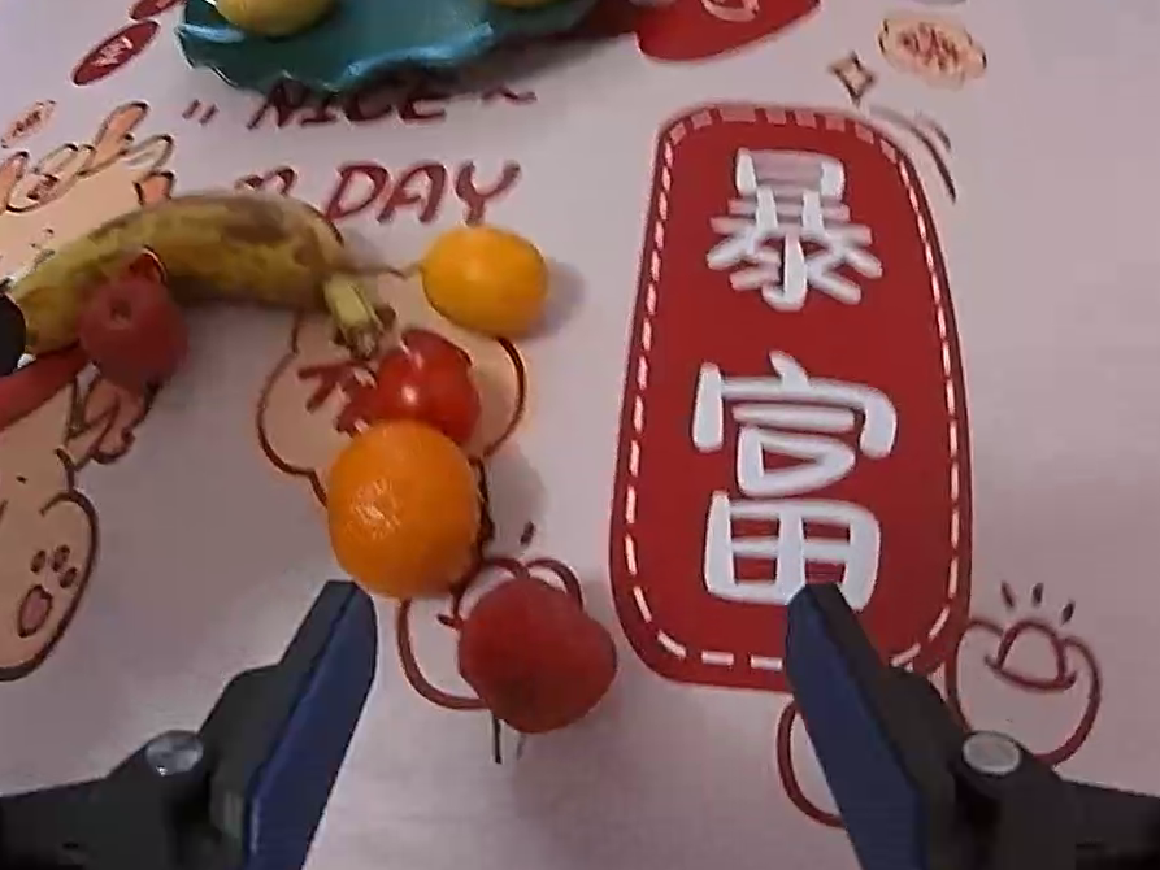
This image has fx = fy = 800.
> What's the bright red fruit at pixel column 537, row 657's width? In cm, please.
3.2
> Camera distance of the banana at pixel column 240, row 247? In cm, please.
22.4
> Given the dark green plate at pixel column 407, row 5 and the bright red fruit at pixel column 537, row 657, return the one farther from the camera.
dark green plate
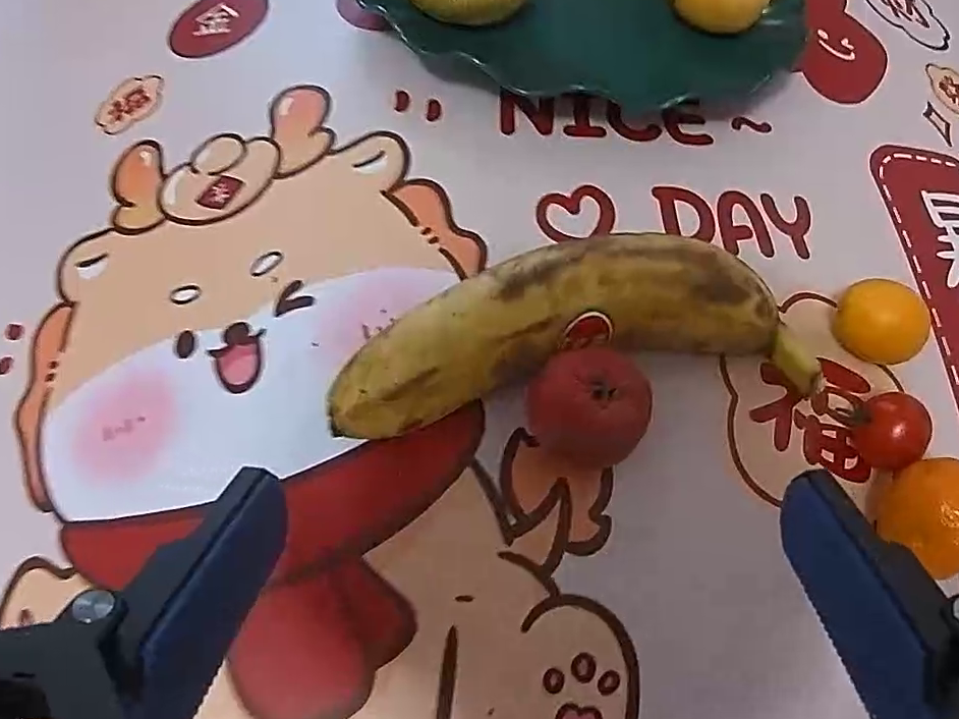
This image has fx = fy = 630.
> What's the reddish apple at pixel column 589, row 404's width? In cm, please.
3.4
> Camera distance of the banana at pixel column 669, row 294? In cm, please.
18.0
> Given the reddish apple at pixel column 589, row 404 and the green plate at pixel column 595, row 28, return the one farther from the camera.
green plate
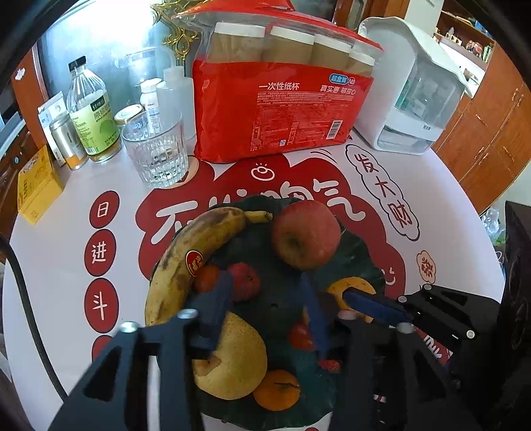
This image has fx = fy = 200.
> What's the red apple at pixel column 305, row 231's width? In cm, please.
6.5
> Camera distance of the red apple at pixel column 305, row 231? In cm, please.
17.3
> Given the small white appliance at pixel column 406, row 118 and the dark green plate at pixel column 275, row 310, return the one farther from the camera.
small white appliance
